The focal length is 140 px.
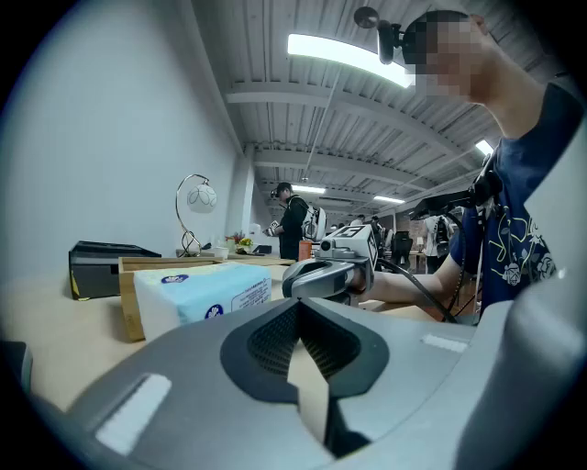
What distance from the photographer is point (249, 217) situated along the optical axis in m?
2.83

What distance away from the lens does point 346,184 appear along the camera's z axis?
13.532 feet

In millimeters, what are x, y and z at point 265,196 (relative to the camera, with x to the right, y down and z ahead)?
(-970, -1221, 4482)

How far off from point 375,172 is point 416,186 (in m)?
1.56

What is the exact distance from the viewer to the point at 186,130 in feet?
3.41

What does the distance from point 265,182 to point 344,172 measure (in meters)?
2.47

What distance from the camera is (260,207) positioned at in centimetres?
438.3

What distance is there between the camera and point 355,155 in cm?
293.7

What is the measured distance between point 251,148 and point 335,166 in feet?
6.33

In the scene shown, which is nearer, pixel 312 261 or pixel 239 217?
pixel 312 261

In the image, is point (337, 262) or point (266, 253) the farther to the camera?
point (266, 253)

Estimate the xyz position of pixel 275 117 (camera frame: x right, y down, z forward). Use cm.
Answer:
(-34.1, -207.6, 205.1)

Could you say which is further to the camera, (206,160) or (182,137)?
(206,160)

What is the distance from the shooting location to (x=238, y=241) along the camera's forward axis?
179.3 cm

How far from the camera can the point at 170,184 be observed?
1.00 meters

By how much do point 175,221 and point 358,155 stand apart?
370.2 cm

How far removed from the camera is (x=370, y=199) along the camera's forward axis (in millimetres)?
4458

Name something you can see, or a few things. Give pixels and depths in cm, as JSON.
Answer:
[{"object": "pack", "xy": [204, 292], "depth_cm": 7.6}]
